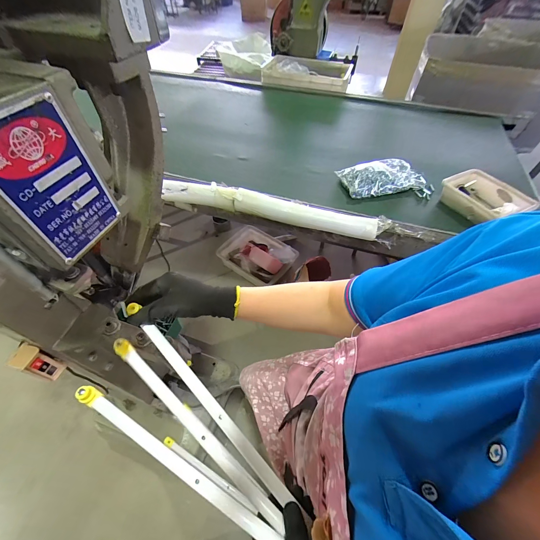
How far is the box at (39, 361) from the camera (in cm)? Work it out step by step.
Edge pixels: (14, 353), (62, 373)
Physical span ≈ 11.5 cm
Span in pixels = sqrt((62 - 14)^2 + (373 - 353)^2) = 52 px
Focal length ≈ 260 px
Distance from the camera = focal length * physical span / span in pixels = 260 * 11.5 / 52 = 57.5 cm
